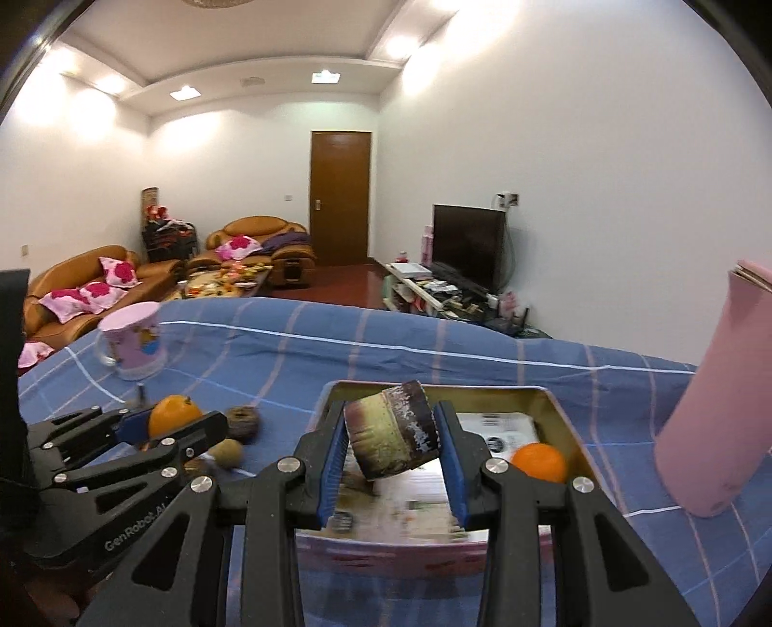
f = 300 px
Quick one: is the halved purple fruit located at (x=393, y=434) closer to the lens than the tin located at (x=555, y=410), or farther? closer
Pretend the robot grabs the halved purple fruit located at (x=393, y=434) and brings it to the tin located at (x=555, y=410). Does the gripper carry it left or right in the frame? right
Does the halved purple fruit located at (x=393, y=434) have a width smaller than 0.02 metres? no
